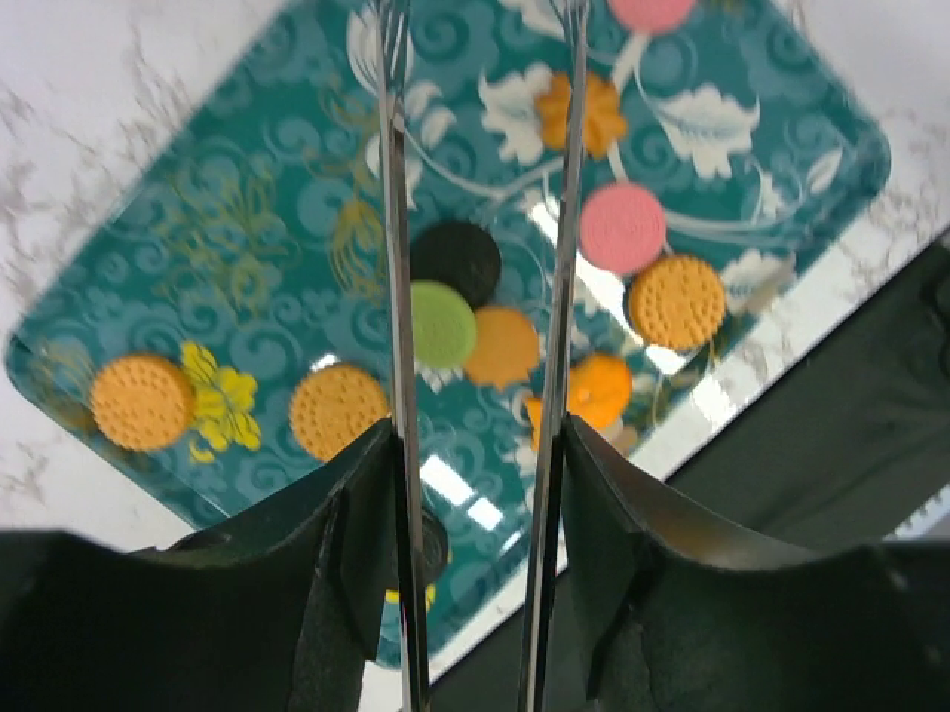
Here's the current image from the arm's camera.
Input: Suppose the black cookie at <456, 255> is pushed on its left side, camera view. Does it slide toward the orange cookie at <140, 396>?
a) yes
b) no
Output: b
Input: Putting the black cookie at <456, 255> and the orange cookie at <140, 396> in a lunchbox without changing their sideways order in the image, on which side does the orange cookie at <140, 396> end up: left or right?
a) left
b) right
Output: a
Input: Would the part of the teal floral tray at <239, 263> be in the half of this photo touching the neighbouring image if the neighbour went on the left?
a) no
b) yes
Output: b
